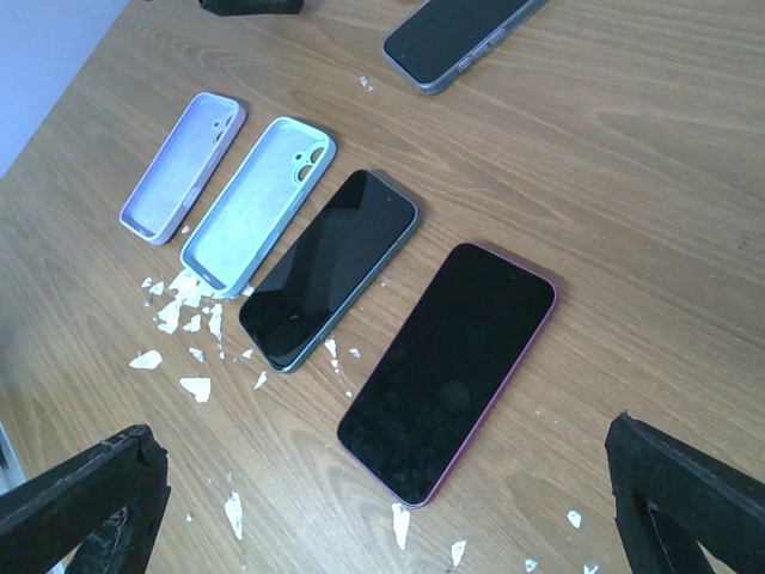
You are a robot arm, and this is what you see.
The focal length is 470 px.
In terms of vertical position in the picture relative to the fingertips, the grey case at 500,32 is further up.
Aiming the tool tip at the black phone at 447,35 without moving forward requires 4.6 centimeters right and 8.8 centimeters up.
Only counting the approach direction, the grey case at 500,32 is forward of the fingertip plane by 30.3 centimeters.
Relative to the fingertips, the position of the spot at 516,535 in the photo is lower.
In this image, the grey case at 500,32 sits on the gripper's right.
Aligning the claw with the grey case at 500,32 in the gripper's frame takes 8.1 centimeters right and 8.9 centimeters up.
